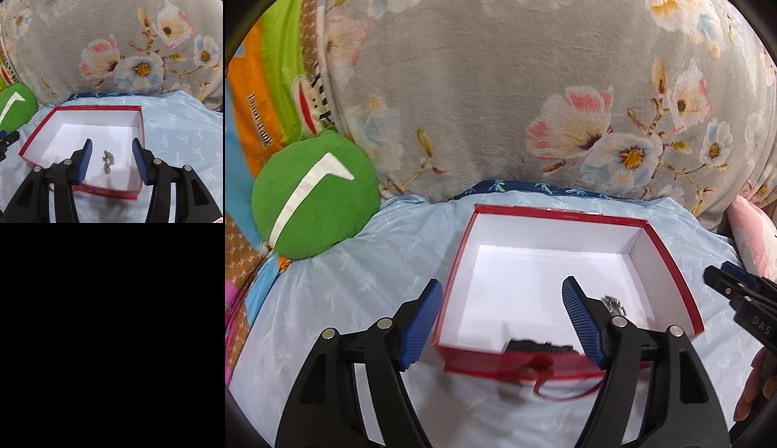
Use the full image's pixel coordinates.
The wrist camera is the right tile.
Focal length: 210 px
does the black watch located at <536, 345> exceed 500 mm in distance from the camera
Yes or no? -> no
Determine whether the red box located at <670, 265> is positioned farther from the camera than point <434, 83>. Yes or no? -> no
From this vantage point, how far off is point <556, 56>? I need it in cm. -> 27.7 cm
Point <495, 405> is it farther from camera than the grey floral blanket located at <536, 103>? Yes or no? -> no
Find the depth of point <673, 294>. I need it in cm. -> 23.4 cm
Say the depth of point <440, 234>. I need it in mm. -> 405 mm
